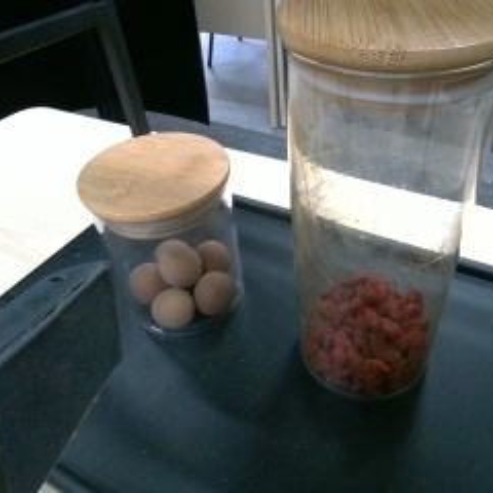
Input: how wide the jar @ (150, 183) is? Tell me briefly.
Output: The physical width of the jar @ (150, 183) comes out to 0.060m.
Input: The jar @ (150, 183) — real length? Tell me briefly.
Output: Lengthwise, the jar @ (150, 183) comes in at around 0.102m.
Input: Checking: how far is the jar @ (150, 183) from my camera right now? Tell me briefly.
Output: The jar @ (150, 183) is at a depth of 0.191m.
Input: Distance, the wooden lid @ (362, 35) to the jar @ (150, 183)? Tell me briefly.
Output: Going straight from the wooden lid @ (362, 35) to the jar @ (150, 183) covers 0.116m.
